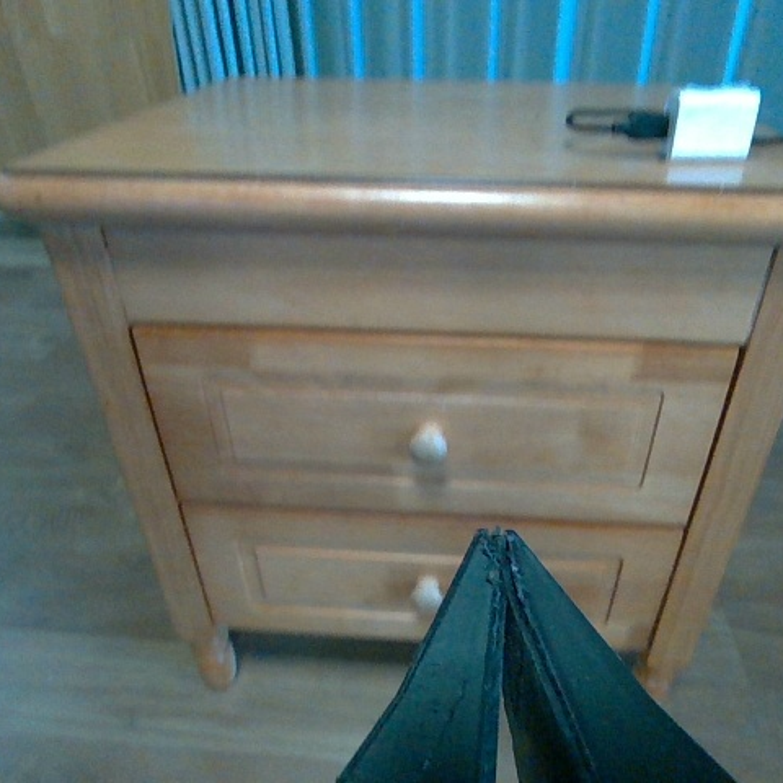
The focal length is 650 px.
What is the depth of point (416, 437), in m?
0.421
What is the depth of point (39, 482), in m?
0.927
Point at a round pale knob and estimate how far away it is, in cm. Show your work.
Location: (428, 447)
Edge pixels: (429, 423), (429, 464)
Span in pixels = 464 - 423 = 41 px
Physical span: about 2.6 cm
Depth = focal length * physical span / span in pixels = 650 * 2.6 / 41 = 41.2 cm
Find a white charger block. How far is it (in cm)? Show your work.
Location: (710, 118)
Edge pixels: (712, 87), (712, 159)
Span in pixels = 159 - 87 = 72 px
Physical span: about 3.9 cm
Depth = focal length * physical span / span in pixels = 650 * 3.9 / 72 = 35.2 cm
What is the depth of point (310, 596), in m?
0.539
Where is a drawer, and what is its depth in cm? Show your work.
Location: (322, 420)
Edge pixels: (153, 410), (712, 436)
Span in pixels = sqrt((712 - 153)^2 + (436 - 410)^2) = 560 px
Physical span: about 37.1 cm
Depth = focal length * physical span / span in pixels = 650 * 37.1 / 560 = 43.1 cm
